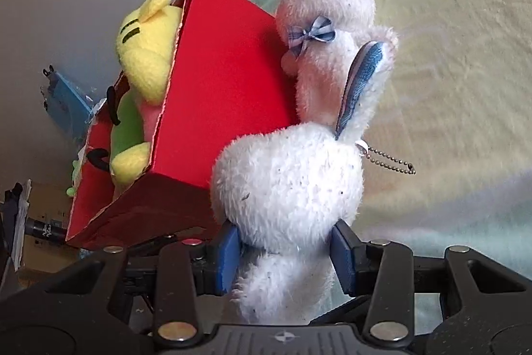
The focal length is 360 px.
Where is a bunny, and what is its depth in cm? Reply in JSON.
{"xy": [284, 185], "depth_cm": 12.4}
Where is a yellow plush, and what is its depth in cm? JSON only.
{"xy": [147, 34], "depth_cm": 24.1}
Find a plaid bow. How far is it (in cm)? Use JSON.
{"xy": [322, 30], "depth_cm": 25.0}
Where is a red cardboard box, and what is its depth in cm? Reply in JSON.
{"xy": [227, 87], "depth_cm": 25.3}
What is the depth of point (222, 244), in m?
0.104
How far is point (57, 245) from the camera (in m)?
1.117
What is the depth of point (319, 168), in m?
0.130
